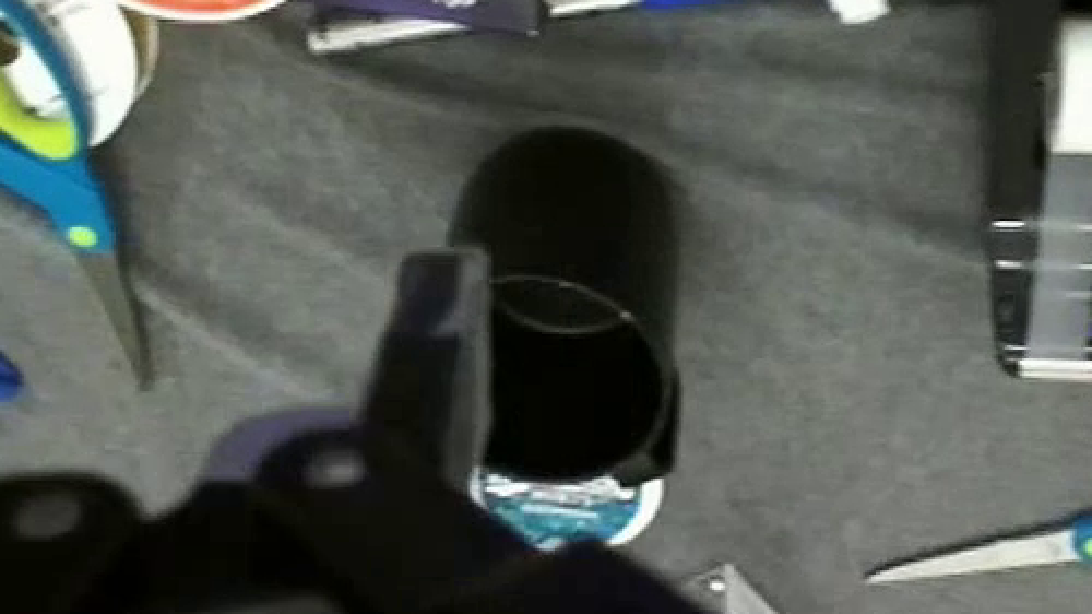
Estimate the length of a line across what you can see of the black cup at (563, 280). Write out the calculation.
Physical size ≈ 12.0 cm
Edge pixels: (561, 129), (567, 481)
Size in pixels = √((567 − 561)² + (481 − 129)²) = 352 px
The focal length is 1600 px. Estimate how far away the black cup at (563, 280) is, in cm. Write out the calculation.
Distance = focal length × physical size / size in pixels = 1600 × 12.0 / 352 = 54.5 cm
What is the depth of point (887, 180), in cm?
56.6
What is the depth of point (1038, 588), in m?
0.656
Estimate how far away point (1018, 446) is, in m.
0.620
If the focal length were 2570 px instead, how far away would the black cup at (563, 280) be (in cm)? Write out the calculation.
Distance = focal length × physical size / size in pixels = 2570 × 12.0 / 352 = 87.6 cm
